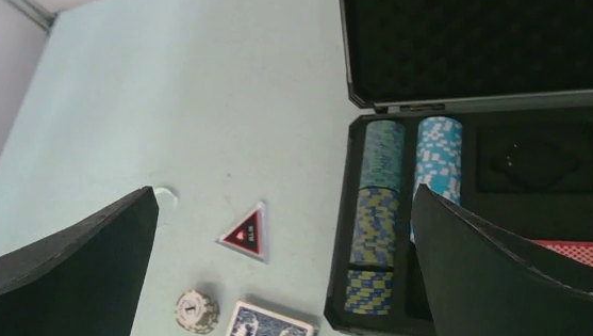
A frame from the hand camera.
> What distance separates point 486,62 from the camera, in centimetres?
Approximately 42.3 centimetres.
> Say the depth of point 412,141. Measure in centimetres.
Estimated at 43.5 centimetres.
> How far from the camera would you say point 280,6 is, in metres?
I'd estimate 0.660 metres.
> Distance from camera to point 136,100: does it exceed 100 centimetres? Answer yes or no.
no
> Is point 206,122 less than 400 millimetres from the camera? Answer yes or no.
no
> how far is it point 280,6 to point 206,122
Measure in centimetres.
My estimate is 20.2 centimetres.
